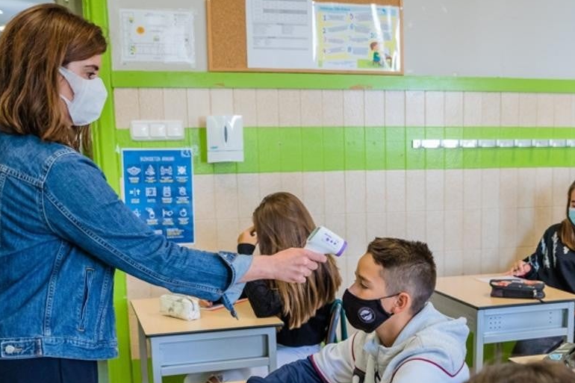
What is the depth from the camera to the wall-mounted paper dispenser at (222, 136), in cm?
338.9
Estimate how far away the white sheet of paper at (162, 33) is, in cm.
326.8
